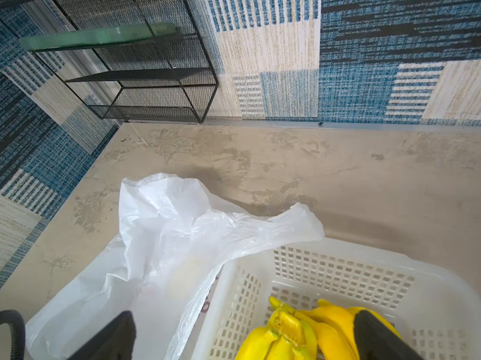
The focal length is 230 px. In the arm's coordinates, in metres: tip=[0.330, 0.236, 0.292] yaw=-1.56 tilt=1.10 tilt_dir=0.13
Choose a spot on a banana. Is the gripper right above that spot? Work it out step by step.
Banana: at (256, 346)
Where the gripper would land: (287, 356)
Offset right in the picture: about -0.035 m
Offset up in the picture: about 0.010 m
Picture right, in the arm's axes = (cos(yaw), sin(yaw)) = (cos(-1.56), sin(-1.56)) = (0.011, -1.000)
Picture up, in the arm's axes = (-sin(yaw), cos(yaw)) = (1.000, 0.011)
Move = offset right * picture right + offset up * picture up = -0.035 * (0.011, -1.000) + 0.010 * (1.000, 0.011) = (0.010, 0.035) m
Goal = tip + move = (0.330, 0.236) + (0.010, 0.035) = (0.340, 0.271) m
Distance to move = sqrt(0.010^2 + 0.035^2) = 0.036 m
Lined up (within 0.02 m)? 0.036 >= 0.02, so no
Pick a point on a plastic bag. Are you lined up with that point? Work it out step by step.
Plastic bag: at (185, 231)
Where the gripper would land: (287, 356)
Offset right in the picture: about -0.152 m
Offset up in the picture: about 0.165 m
Picture right, in the arm's axes = (cos(yaw), sin(yaw)) = (cos(-1.56), sin(-1.56)) = (0.011, -1.000)
Picture up, in the arm's axes = (-sin(yaw), cos(yaw)) = (1.000, 0.011)
Move = offset right * picture right + offset up * picture up = -0.152 * (0.011, -1.000) + 0.165 * (1.000, 0.011) = (0.163, 0.154) m
Goal = tip + move = (0.330, 0.236) + (0.163, 0.154) = (0.493, 0.390) m
Distance to move = sqrt(0.163^2 + 0.154^2) = 0.224 m
Lined up (within 0.02 m)? 0.224 >= 0.02, so no
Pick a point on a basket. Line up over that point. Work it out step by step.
Basket: at (423, 298)
Where the gripper would land: (287, 356)
Offset right in the picture: about 0.163 m
Offset up in the picture: about 0.053 m
Picture right, in the arm's axes = (cos(yaw), sin(yaw)) = (cos(-1.56), sin(-1.56)) = (0.011, -1.000)
Picture up, in the arm's axes = (-sin(yaw), cos(yaw)) = (1.000, 0.011)
Move = offset right * picture right + offset up * picture up = 0.163 * (0.011, -1.000) + 0.053 * (1.000, 0.011) = (0.055, -0.162) m
Goal = tip + move = (0.330, 0.236) + (0.055, -0.162) = (0.385, 0.074) m
Distance to move = sqrt(0.055^2 + (-0.162)^2) = 0.171 m
Lined up before the move (within 0.02 m)? 0.171 >= 0.02, so no
